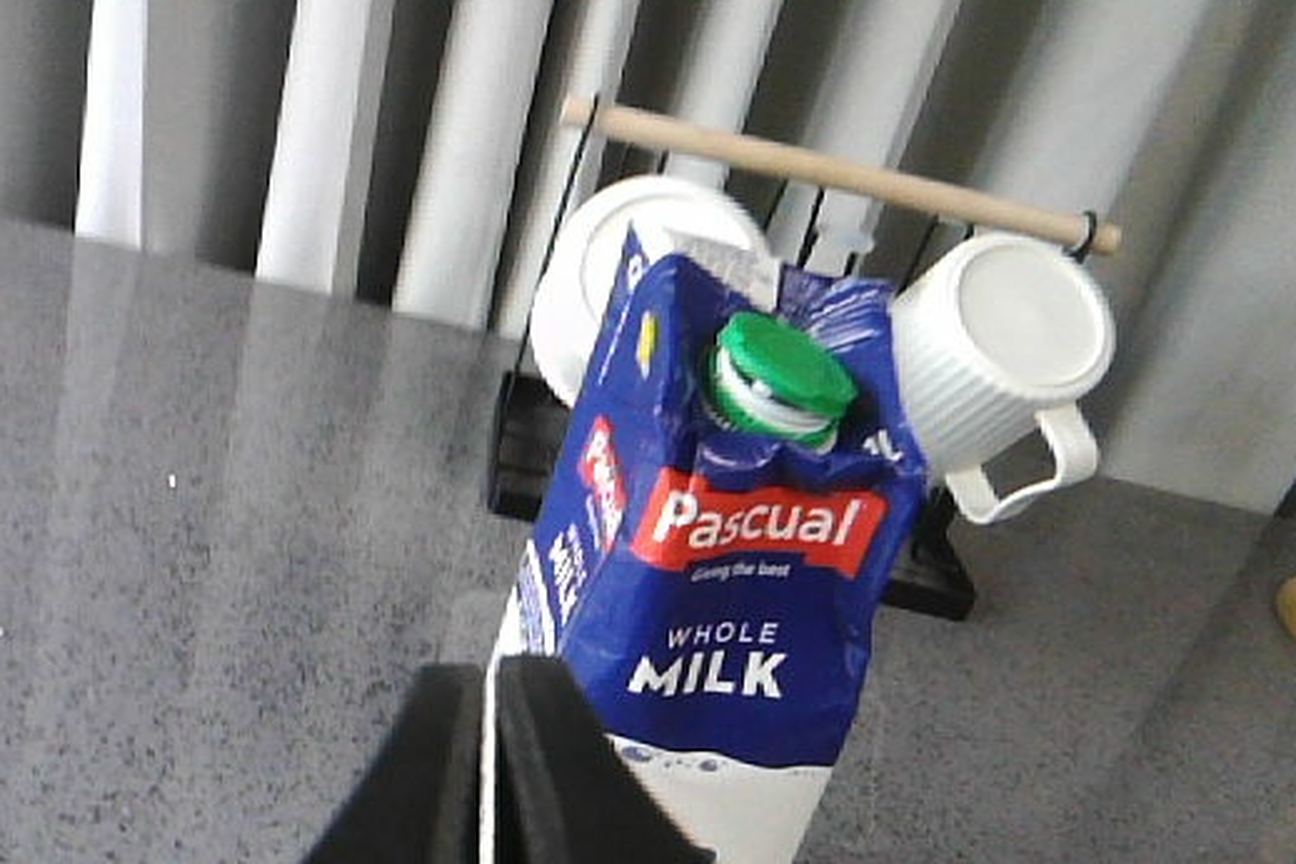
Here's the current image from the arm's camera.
Give your best guess for how wide the green cap located at 777,375 is. (in centimeters)
2.9 cm
